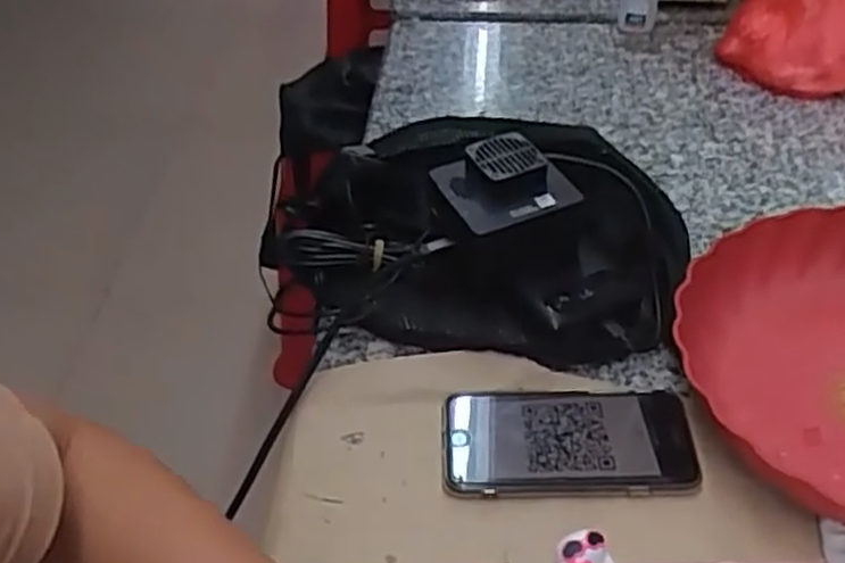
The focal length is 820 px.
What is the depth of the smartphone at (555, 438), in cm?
45.7
